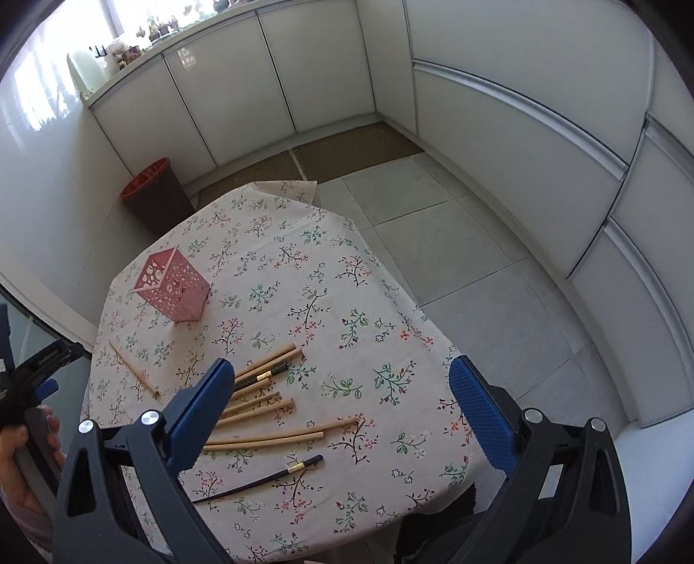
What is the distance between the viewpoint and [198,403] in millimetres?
76

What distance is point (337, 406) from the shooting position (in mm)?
275

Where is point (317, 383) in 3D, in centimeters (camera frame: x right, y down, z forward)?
(-2.9, 11.2, 29.4)

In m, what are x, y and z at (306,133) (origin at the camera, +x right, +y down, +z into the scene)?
(-0.175, -0.736, 1.128)

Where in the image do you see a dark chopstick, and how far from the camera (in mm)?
(261, 481), 232 mm

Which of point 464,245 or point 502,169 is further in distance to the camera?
point 464,245

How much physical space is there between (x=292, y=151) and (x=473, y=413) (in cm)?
132.4

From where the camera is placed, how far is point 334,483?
226 mm

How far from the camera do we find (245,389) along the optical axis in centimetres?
29.8

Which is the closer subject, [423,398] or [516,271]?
[423,398]

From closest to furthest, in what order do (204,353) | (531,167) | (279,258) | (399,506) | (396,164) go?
(399,506) < (204,353) < (279,258) < (531,167) < (396,164)

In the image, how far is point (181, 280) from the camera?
0.341 metres

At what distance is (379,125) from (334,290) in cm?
117.0

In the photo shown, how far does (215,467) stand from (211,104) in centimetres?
121.6

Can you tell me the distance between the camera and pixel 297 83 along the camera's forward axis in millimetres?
896

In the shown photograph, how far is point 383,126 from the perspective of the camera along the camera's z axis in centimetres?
115.7

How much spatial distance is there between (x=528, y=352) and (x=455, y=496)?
1.379 feet

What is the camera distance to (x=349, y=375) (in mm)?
292
